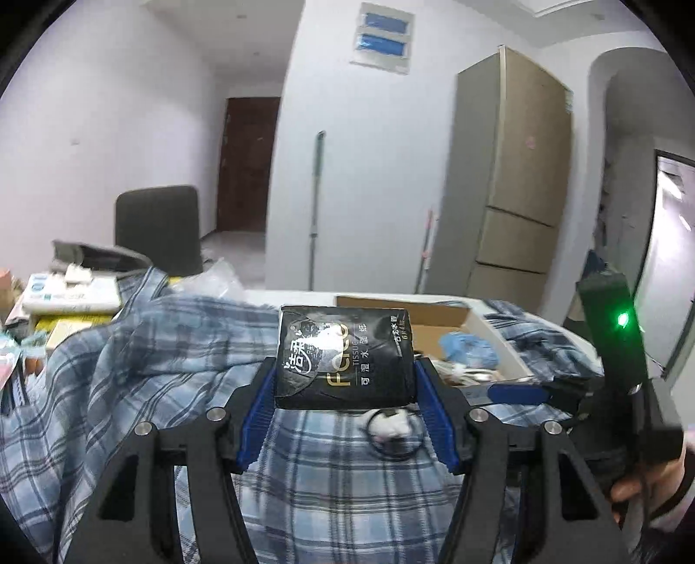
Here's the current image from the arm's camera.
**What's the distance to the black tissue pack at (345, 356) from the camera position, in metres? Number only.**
0.114

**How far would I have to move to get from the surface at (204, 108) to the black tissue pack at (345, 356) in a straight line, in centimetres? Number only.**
369.3

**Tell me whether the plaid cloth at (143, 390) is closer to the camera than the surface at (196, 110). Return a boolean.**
True

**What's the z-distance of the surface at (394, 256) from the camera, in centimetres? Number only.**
152.6

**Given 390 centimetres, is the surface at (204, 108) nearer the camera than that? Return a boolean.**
True

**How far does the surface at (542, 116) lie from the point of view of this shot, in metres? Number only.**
0.780

